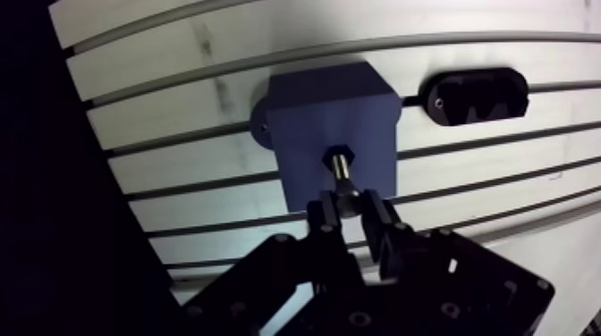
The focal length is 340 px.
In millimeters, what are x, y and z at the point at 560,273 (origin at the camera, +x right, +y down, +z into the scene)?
(418, 156, 386)

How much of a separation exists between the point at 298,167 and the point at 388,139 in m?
0.057

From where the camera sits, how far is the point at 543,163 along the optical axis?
294mm

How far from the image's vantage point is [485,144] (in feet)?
0.935

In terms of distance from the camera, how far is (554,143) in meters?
0.281

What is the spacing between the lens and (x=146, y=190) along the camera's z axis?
12.45 inches

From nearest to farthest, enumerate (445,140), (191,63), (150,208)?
(191,63) < (445,140) < (150,208)

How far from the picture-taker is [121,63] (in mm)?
239

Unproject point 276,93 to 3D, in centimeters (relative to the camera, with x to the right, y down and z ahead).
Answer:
(-0.7, -4.9, 21.4)

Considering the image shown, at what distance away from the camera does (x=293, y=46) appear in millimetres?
237

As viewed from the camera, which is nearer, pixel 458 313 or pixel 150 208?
pixel 458 313

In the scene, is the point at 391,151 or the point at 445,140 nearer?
the point at 391,151

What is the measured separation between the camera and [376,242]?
14.8 cm

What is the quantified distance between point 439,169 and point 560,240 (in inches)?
9.94

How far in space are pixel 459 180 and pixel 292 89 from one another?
0.644 feet

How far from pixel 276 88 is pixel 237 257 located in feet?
0.660

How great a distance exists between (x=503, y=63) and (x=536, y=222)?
221 millimetres

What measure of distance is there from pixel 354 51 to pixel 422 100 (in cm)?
6.8

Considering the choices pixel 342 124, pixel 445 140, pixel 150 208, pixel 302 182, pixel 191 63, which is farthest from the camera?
pixel 150 208

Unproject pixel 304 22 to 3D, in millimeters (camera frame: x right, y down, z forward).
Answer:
(12, -106, 228)

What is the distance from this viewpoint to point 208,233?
33.5cm

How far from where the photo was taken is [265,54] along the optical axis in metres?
0.245
